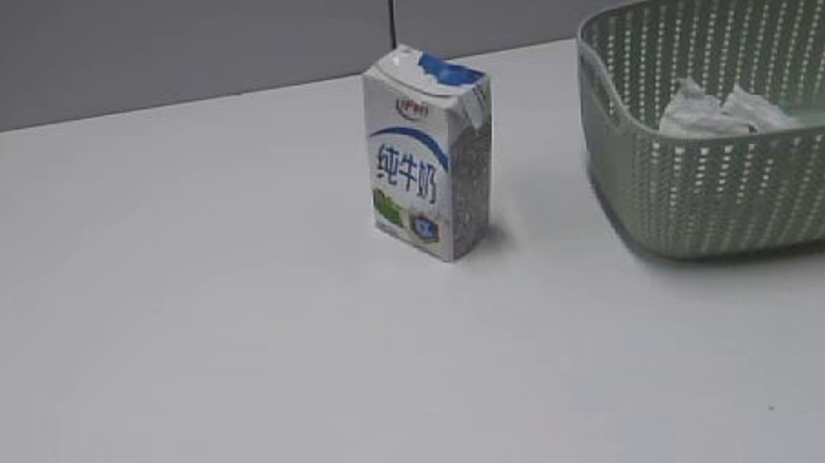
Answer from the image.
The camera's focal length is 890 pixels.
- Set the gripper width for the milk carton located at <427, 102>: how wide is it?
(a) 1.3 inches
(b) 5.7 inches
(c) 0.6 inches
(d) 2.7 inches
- d
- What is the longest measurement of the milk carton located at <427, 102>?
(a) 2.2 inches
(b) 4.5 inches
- b
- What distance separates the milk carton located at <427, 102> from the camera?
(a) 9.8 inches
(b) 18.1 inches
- b
